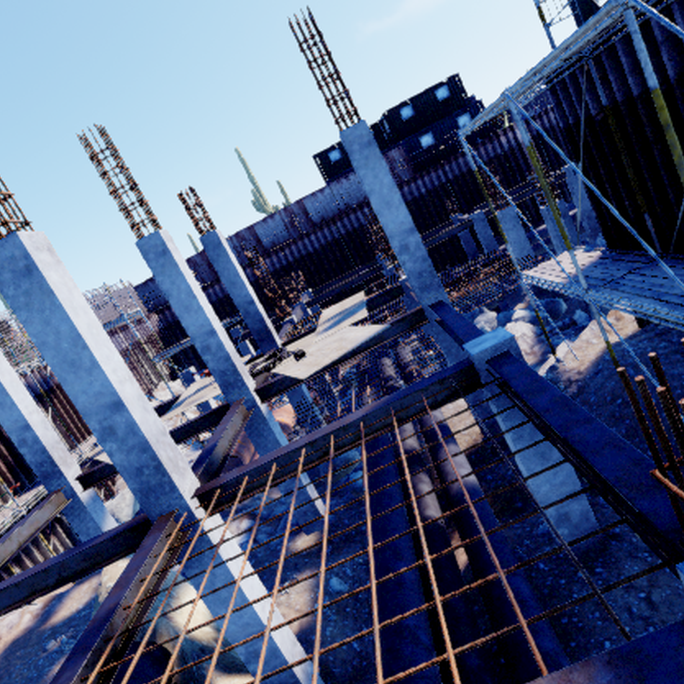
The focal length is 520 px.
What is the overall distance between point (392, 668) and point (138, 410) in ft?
14.9

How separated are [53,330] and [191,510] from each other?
3.03 metres

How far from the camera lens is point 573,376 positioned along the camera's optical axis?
1171 cm

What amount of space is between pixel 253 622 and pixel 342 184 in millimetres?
33321

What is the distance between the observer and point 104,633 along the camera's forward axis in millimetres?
5312

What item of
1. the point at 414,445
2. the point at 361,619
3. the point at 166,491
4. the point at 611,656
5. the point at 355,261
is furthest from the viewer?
the point at 355,261

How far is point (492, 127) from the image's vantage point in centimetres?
3636

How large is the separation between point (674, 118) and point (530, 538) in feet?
23.2

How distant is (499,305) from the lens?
2789 cm

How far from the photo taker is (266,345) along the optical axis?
17.1m

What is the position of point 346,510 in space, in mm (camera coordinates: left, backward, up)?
(-152, -14458, -4660)

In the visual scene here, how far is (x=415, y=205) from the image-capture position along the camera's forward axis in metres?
35.2

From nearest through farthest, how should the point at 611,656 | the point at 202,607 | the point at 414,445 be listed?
the point at 611,656 < the point at 202,607 < the point at 414,445

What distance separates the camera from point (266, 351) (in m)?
17.2

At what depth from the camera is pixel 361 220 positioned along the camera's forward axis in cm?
3538

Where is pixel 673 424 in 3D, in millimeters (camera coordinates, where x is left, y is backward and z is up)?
(-1278, -1992, -315)

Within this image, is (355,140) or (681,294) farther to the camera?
(355,140)

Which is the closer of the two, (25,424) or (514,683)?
(514,683)

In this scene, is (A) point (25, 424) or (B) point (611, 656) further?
(A) point (25, 424)

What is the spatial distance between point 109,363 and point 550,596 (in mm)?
6798

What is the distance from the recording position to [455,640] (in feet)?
21.0

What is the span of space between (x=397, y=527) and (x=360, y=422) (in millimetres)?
2037

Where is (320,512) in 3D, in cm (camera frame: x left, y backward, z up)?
(51, -1290, -420)
